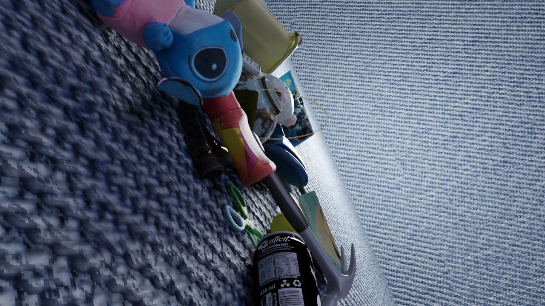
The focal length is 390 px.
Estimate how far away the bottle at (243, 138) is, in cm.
53.0
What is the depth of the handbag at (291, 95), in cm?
63.8
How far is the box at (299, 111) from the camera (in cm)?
109.8
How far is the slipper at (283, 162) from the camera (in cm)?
71.6
